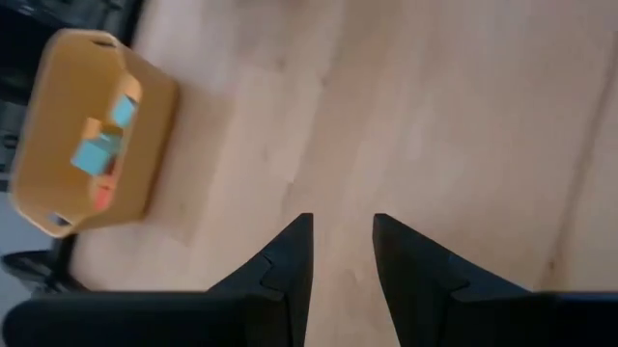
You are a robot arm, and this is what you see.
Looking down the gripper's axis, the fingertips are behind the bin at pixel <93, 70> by 11.8 inches.
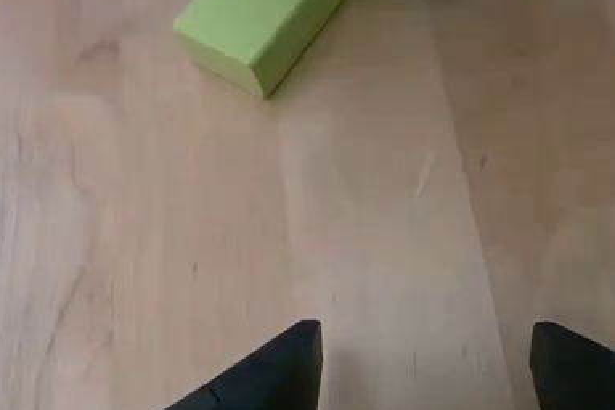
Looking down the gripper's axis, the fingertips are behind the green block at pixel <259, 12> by 2.1 inches.
